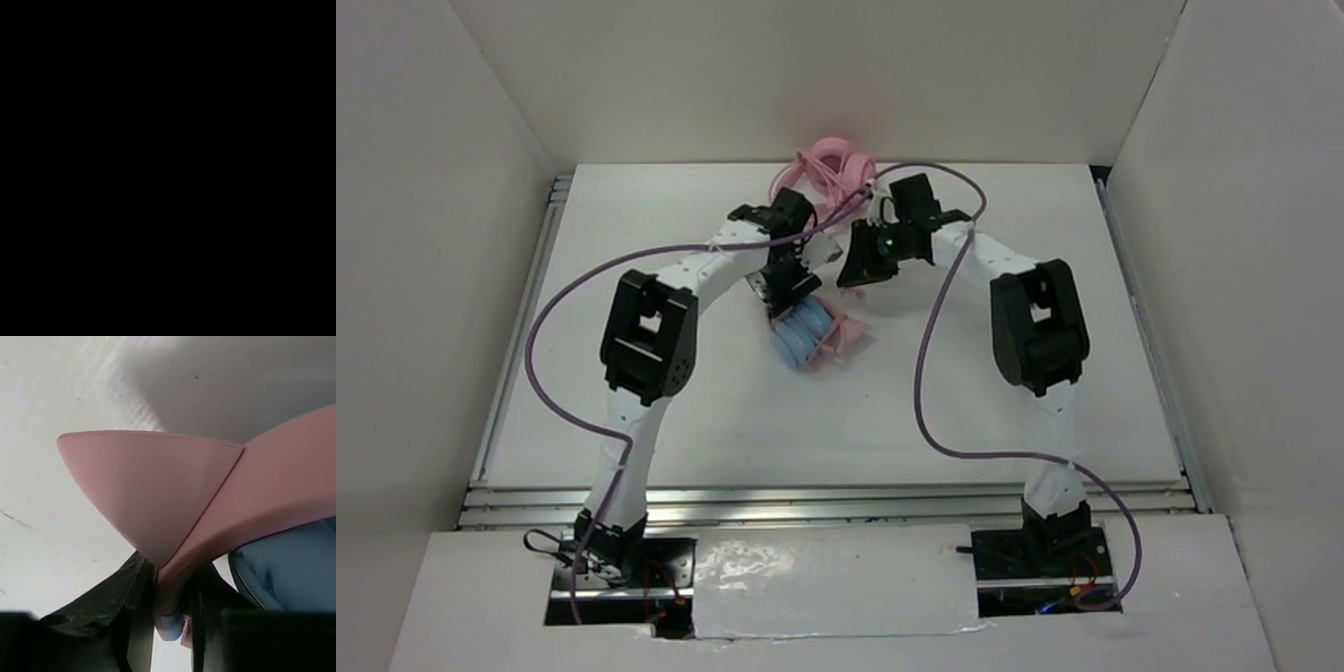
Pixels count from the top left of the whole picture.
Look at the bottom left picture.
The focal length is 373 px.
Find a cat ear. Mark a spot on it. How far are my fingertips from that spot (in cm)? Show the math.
Where the fingertips would meet: pixel (173, 553), depth: about 14.9 cm
Cat ear: pixel (146, 485), depth: about 10.3 cm
Forward = object depth - fingertip depth = 10.3 - 14.9 = -4.6 cm
Right of the fingertips: about -0.6 cm
Down from the fingertips: about -2.4 cm
Distance = sqrt(forward^2 + right^2 + down^2) = sqrt((-4.6)^2 + (-0.6)^2 + (-2.4)^2) = 5.2 cm
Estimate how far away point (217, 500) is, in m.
0.098
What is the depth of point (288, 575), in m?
0.097
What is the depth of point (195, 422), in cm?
13.6
